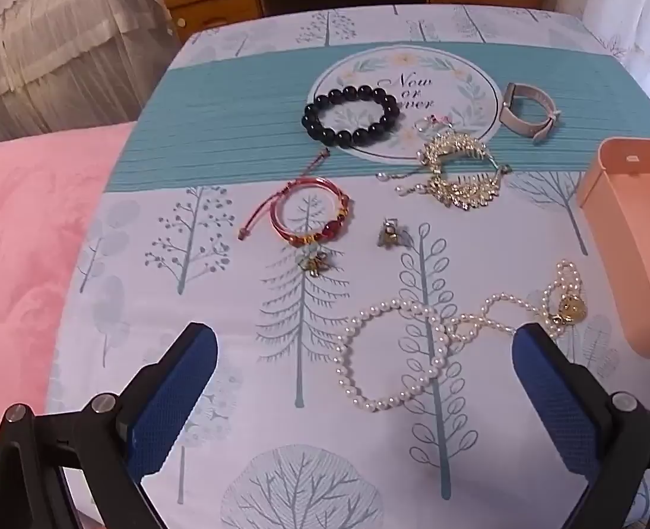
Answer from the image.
[request] Can you tell me whether the surface at x=497, y=342 or the surface at x=133, y=93 is closer to the camera?
[reply] surface at x=497, y=342
[request] Which is the more distant of the surface at x=285, y=401 and the surface at x=492, y=150?
[reply] surface at x=492, y=150
[request] What depth would a depth sensor at the camera report for the surface at x=130, y=16, in inches? Digits only.
[reply] 34
[request] How much distance lies between the surface at x=133, y=93 and the surface at x=226, y=29, point to point, in inches? Digits only.
[reply] 34
[request] Give an estimate of the distance between the surface at x=497, y=342 and the surface at x=206, y=204. Give it in inches. Digits only.
[reply] 10
[request] quick q: the surface at x=226, y=29 under 10 inches from the cam?
[reply] no
[request] quick q: the surface at x=206, y=204 under 8 inches from the cam?
[reply] no
